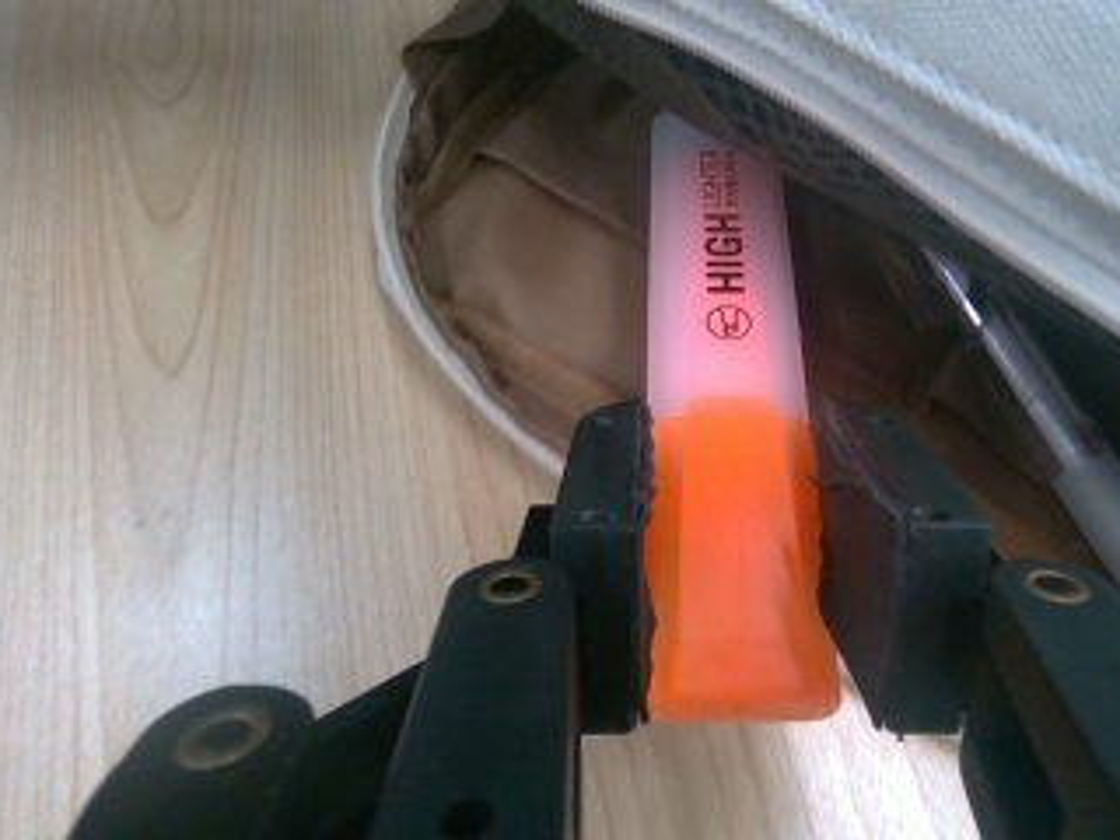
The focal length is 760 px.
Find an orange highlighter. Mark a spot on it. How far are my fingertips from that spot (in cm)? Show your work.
Where the fingertips would meet: at (727, 463), depth ≈ 11.2 cm
Orange highlighter: at (743, 645), depth ≈ 7.4 cm
Ahead = object depth − fingertip depth = 7.4 − 11.2 = -3.8 cm
Right of the fingertips ≈ -0.1 cm
Down from the fingertips ≈ 1.5 cm
Straight-line distance = √(ahead² + right² + down²) = √((-3.8)² + (-0.1)² + 1.5²) = 4.1 cm
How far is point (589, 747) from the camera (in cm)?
12.9
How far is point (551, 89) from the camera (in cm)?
17.0
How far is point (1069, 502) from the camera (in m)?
0.133
